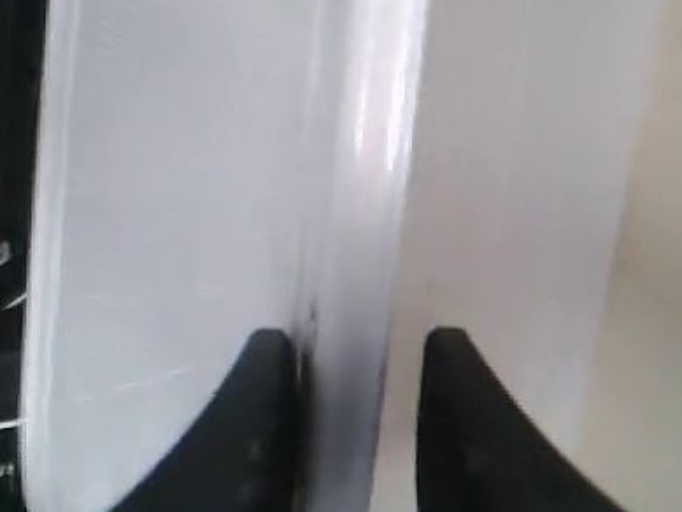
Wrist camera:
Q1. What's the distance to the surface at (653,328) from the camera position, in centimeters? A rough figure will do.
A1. 14 centimeters

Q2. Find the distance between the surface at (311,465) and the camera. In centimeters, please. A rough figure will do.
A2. 11 centimeters

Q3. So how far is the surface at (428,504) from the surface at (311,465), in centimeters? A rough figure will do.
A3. 2 centimeters

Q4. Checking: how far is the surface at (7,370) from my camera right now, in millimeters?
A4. 275 millimeters

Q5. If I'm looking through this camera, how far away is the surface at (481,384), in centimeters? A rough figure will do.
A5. 10 centimeters

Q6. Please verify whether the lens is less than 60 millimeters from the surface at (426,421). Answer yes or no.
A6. No

